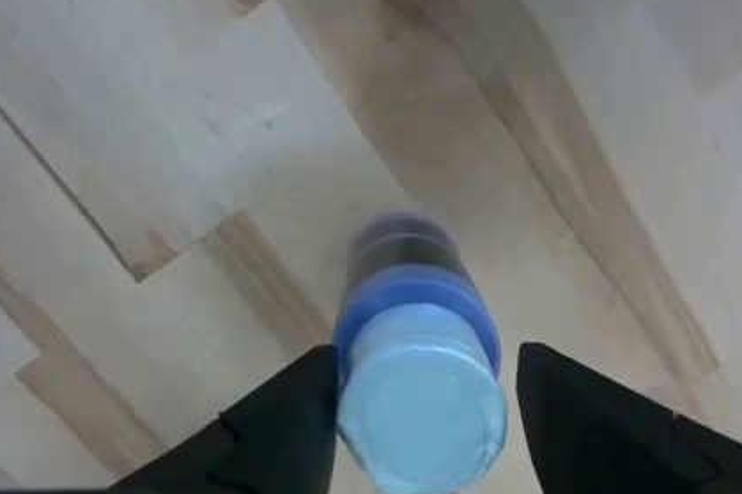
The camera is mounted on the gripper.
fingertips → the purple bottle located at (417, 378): 0.021 meters
